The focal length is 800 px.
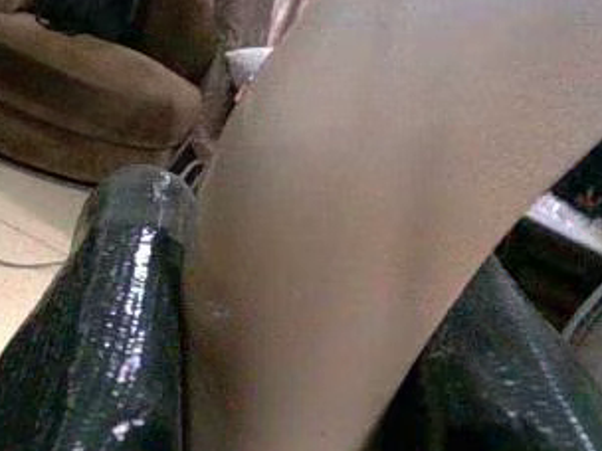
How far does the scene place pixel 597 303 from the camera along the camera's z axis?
2.756ft

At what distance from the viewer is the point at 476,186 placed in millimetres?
60

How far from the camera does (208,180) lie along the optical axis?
66 mm

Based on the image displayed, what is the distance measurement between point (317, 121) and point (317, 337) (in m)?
0.016

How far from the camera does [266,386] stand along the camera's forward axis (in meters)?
0.064

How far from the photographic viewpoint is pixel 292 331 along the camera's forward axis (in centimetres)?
6.2

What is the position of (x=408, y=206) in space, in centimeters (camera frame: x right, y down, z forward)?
(0.8, -0.1, 5.9)

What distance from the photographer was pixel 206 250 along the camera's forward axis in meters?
0.065

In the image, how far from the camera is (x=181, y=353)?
6.7 cm

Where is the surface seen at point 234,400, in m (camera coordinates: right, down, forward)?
(-0.005, 0.014, 0.066)

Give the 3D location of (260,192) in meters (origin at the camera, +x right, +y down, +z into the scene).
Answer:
(-0.003, -0.003, 0.060)

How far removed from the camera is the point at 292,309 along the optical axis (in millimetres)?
61

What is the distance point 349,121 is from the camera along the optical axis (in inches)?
2.28
